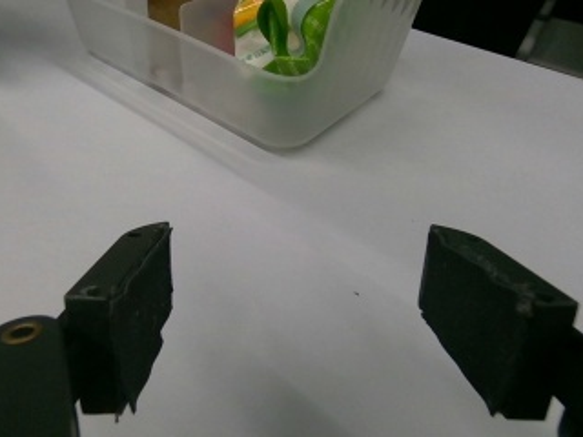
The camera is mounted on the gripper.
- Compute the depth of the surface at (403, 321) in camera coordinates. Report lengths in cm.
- approx. 16cm
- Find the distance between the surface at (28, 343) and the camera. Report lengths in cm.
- approx. 6cm
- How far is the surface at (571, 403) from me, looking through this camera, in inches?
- approx. 3in
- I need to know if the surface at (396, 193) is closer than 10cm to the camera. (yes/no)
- no
